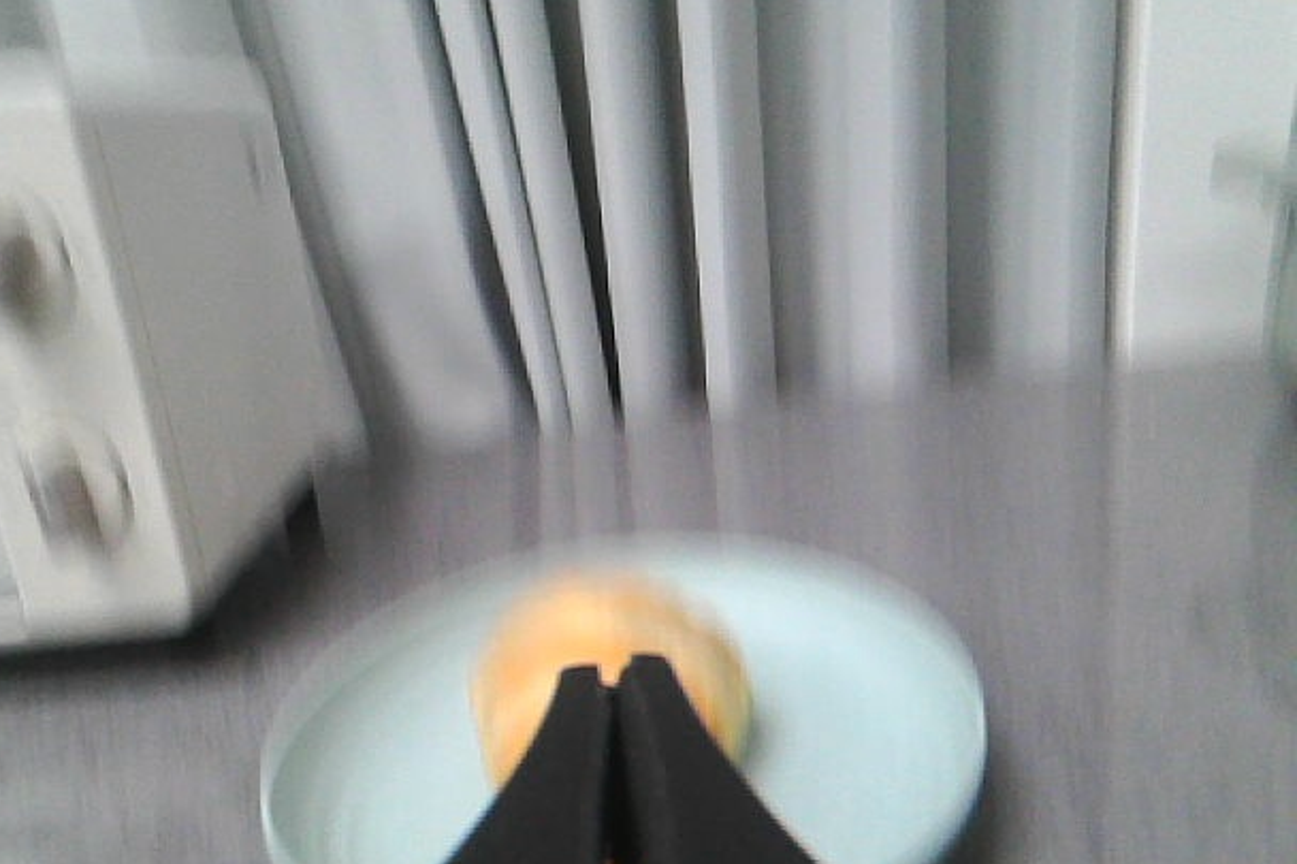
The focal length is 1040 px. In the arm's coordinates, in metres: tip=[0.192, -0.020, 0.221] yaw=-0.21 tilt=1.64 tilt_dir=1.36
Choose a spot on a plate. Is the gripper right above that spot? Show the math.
Plate: pixel (862, 758)
Where the gripper would land: below the image
Offset right in the image ≈ 0.052 m
Offset up in the image ≈ 0.157 m
Image right, in the arm's axes = (cos(yaw), sin(yaw)) = (cos(-0.21), sin(-0.21)) = (0.978, -0.208)
Image up, in the arm's axes = (-sin(yaw), cos(yaw)) = (0.208, 0.978)
Move = offset right × image right + offset up × image up = 0.052 × (0.978, -0.208) + 0.157 × (0.208, 0.978) = (0.084, 0.143) m
Target = tip + move = (0.192, -0.020) + (0.084, 0.143) = (0.276, 0.123) m
Length of the move = √(0.084² + 0.143²) = 0.166 m
Lined up (within 0.02 m)? 0.166 ≥ 0.02, so no
